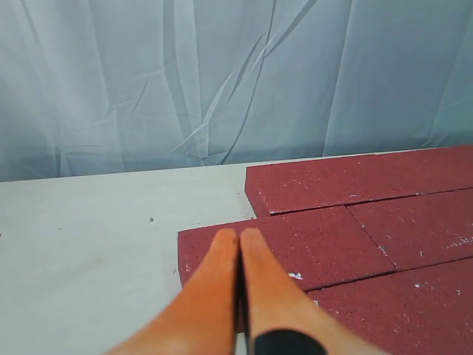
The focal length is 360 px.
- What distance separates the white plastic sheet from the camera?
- 585 mm
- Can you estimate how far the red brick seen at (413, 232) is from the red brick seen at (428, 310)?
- 122 mm
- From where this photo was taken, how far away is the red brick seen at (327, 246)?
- 444 mm
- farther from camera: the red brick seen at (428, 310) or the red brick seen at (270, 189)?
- The red brick seen at (270, 189)
